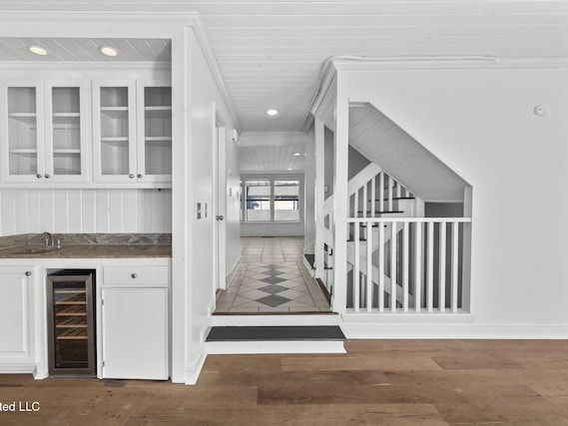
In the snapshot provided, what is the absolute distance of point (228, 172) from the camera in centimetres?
426

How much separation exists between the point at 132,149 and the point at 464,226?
297 cm

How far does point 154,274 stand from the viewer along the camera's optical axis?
2155mm

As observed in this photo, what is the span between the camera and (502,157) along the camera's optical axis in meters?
2.95

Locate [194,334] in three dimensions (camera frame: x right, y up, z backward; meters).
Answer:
(-0.65, -0.88, -2.28)

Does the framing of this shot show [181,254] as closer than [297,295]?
Yes

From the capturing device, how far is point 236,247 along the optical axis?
5.28m

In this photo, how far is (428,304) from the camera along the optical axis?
10.0 feet

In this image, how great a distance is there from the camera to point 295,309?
304cm

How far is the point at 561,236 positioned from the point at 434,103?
1.66 metres

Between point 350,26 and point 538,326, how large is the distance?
3081 millimetres

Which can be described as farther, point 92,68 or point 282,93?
point 282,93

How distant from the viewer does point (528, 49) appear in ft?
9.03

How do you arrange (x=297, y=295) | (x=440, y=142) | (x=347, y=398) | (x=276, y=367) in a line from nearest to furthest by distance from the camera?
1. (x=347, y=398)
2. (x=276, y=367)
3. (x=440, y=142)
4. (x=297, y=295)

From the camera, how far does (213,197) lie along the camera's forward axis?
3113 mm

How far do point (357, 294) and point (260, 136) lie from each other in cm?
355

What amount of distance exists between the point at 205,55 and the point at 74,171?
138 centimetres

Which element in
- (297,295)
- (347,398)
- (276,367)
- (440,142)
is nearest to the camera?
(347,398)

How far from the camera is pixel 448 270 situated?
429 centimetres

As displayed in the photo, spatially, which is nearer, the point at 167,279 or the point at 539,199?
the point at 167,279

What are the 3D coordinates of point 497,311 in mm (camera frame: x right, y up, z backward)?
(1950, -904, -3013)

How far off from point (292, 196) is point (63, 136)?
8.58m

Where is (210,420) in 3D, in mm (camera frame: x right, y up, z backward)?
(-423, -1181, -1807)
